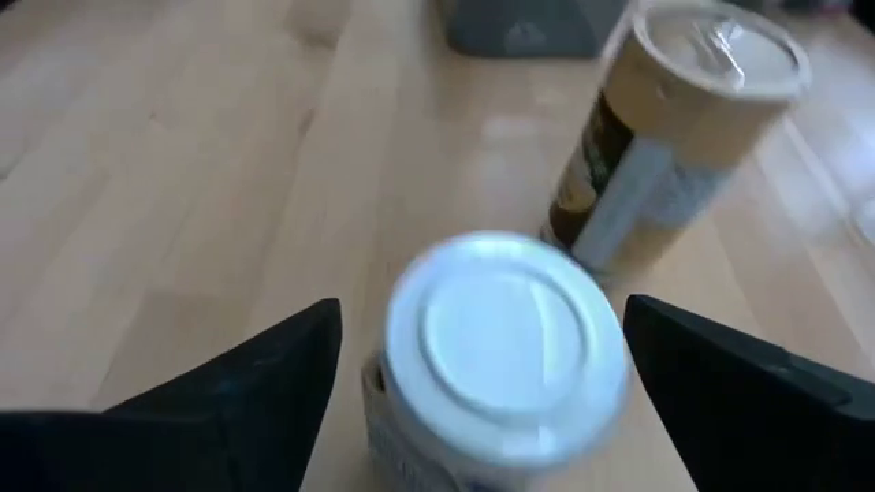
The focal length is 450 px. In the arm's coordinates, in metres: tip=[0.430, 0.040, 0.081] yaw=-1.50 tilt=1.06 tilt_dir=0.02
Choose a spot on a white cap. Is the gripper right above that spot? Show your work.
White cap: pixel (506, 354)
Going straight down, the gripper lands at: (482, 323)
Offset right in the image ≈ 0.000 m
Offset up in the image ≈ -0.019 m
Image right, in the arm's axes = (cos(yaw), sin(yaw)) = (cos(-1.50), sin(-1.50)) = (0.071, -0.997)
Image up, in the arm's axes = (-sin(yaw), cos(yaw)) = (0.997, 0.071)
Move = offset right × image right + offset up × image up = 0.000 × (0.071, -0.997) + (-0.019) × (0.997, 0.071) = (-0.019, -0.001) m
Goal = tip + move = (0.430, 0.040) + (-0.019, -0.001) = (0.411, 0.039) m
Length of the move = √((-0.019)² + (-0.001)²) = 0.019 m
Lined up (within 0.02 m)? 0.019 < 0.02, so yes
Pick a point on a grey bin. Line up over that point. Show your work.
Grey bin: pixel (496, 28)
Going straight down, the gripper lands at: (482, 323)
Offset right in the image ≈ 0.032 m
Offset up in the image ≈ 0.260 m
Image right, in the arm's axes = (cos(yaw), sin(yaw)) = (cos(-1.50), sin(-1.50)) = (0.071, -0.997)
Image up, in the arm's axes = (-sin(yaw), cos(yaw)) = (0.997, 0.071)
Move = offset right × image right + offset up × image up = 0.032 × (0.071, -0.997) + 0.260 × (0.997, 0.071) = (0.261, -0.013) m
Goal = tip + move = (0.430, 0.040) + (0.261, -0.013) = (0.691, 0.027) m
Length of the move = √(0.261² + (-0.013)²) = 0.261 m
Lined up before moving (within 0.02 m)? 0.261 ≥ 0.02, so no
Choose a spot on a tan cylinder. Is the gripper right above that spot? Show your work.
Tan cylinder: pixel (708, 75)
Going straight down, the gripper lands at: (482, 323)
Offset right in the image ≈ 0.070 m
Offset up in the image ≈ 0.074 m
Image right, in the arm's axes = (cos(yaw), sin(yaw)) = (cos(-1.50), sin(-1.50)) = (0.071, -0.997)
Image up, in the arm's axes = (-sin(yaw), cos(yaw)) = (0.997, 0.071)
Move = offset right × image right + offset up × image up = 0.070 × (0.071, -0.997) + 0.074 × (0.997, 0.071) = (0.079, -0.065) m
Goal = tip + move = (0.430, 0.040) + (0.079, -0.065) = (0.509, -0.025) m
Length of the move = √(0.079² + (-0.065)²) = 0.102 m
Lined up (within 0.02 m)? 0.102 ≥ 0.02, so no
